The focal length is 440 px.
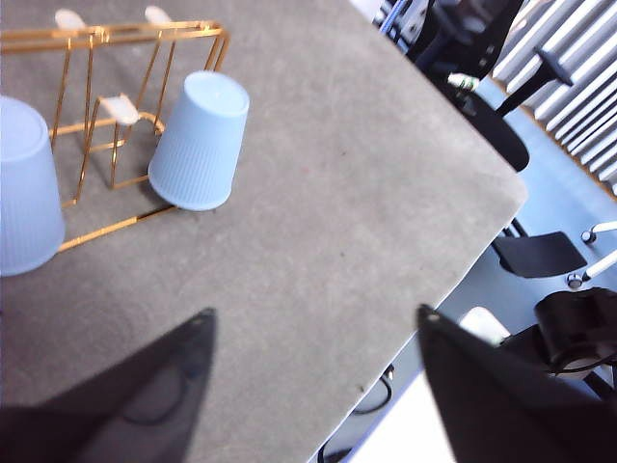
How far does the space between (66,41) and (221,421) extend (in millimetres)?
312

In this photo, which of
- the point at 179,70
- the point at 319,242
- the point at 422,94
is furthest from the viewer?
the point at 422,94

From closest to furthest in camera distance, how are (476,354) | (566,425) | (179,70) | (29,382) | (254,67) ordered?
(566,425) < (476,354) < (29,382) < (179,70) < (254,67)

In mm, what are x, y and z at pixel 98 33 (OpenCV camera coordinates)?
(-153, -140, 309)

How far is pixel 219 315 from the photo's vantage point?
16.75 inches

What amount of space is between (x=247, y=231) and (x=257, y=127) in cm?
17.7

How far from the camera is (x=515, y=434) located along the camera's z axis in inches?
3.19

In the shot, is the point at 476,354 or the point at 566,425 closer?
the point at 566,425

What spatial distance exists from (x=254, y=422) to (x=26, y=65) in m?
0.449

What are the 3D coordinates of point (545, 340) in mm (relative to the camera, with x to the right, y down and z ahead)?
(263, 124, 505)

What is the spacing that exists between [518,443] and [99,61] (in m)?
0.599

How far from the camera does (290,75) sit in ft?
2.306

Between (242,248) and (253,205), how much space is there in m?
0.064

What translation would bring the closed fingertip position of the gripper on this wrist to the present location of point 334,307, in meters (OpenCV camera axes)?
(0.021, 0.058, 0.361)

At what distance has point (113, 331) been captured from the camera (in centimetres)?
37.5

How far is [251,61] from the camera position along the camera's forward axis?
2.218 feet

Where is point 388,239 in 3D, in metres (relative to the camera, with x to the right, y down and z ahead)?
(0.100, 0.010, 0.597)

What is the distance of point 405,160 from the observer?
28.31 inches

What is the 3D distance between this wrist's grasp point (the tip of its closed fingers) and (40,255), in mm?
288

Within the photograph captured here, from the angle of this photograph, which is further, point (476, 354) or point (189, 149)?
point (189, 149)

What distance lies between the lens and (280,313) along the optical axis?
457 mm

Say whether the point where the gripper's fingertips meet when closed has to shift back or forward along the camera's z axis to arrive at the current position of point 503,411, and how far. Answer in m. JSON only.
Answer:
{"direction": "back", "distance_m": 0.048}

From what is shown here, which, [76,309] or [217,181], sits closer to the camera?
[76,309]

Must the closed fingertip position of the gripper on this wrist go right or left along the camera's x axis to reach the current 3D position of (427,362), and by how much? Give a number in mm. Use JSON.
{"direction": "right", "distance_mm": 31}

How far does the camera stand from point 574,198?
283.5 cm

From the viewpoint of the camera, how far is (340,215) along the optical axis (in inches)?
22.82

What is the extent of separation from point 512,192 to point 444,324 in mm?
792
